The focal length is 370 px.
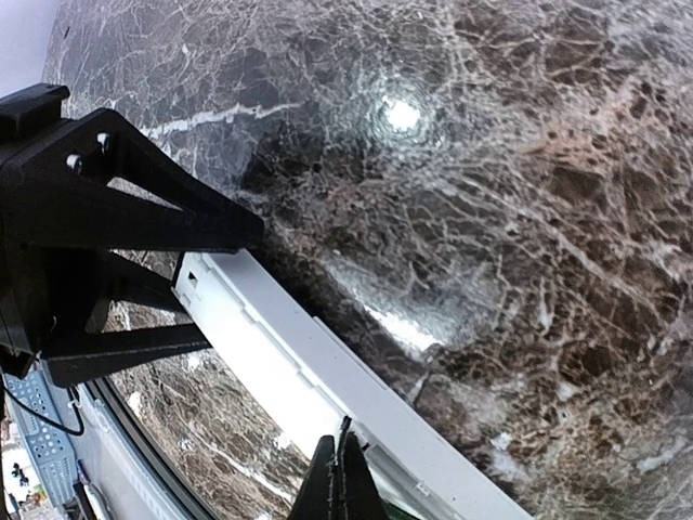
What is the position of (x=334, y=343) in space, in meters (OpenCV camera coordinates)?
(-0.001, 0.025, 0.111)

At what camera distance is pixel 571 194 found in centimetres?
7.6

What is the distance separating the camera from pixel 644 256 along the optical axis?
2.62 inches

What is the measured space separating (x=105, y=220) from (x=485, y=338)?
106mm

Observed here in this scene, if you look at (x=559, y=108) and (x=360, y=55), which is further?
(x=360, y=55)

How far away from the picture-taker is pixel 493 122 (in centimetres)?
8.4

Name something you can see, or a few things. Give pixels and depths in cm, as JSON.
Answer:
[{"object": "remote control", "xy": [293, 359], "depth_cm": 10.4}]

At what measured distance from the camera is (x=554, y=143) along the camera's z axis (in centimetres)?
7.6

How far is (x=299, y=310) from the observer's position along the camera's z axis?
0.379ft

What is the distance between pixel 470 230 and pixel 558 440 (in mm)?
64

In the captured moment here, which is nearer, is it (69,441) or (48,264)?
(48,264)

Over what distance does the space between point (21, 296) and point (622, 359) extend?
168mm

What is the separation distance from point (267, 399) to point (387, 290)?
0.050 m

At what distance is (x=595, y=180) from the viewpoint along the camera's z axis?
2.83 inches

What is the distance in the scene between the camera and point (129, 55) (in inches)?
7.53

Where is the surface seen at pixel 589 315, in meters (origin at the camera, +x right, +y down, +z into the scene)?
(0.062, 0.014, 0.076)

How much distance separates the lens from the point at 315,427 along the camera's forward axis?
100 millimetres

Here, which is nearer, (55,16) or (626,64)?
(626,64)
